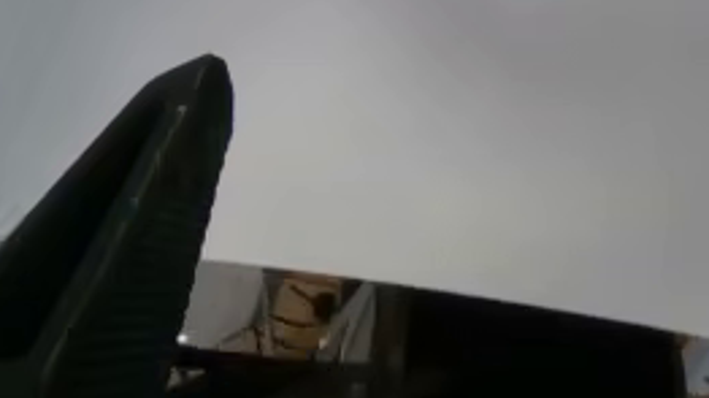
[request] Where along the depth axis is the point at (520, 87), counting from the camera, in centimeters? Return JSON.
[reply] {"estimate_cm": 25.6}
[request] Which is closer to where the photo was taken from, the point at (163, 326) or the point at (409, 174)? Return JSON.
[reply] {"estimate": "point at (163, 326)"}
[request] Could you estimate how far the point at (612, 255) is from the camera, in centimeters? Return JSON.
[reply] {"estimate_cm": 30.1}
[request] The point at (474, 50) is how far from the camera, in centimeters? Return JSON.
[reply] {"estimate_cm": 24.9}
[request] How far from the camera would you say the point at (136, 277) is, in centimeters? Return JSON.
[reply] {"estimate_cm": 9.6}
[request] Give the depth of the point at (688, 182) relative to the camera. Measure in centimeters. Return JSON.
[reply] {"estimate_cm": 27.7}
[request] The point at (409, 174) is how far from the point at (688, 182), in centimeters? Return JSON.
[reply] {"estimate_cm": 9.2}
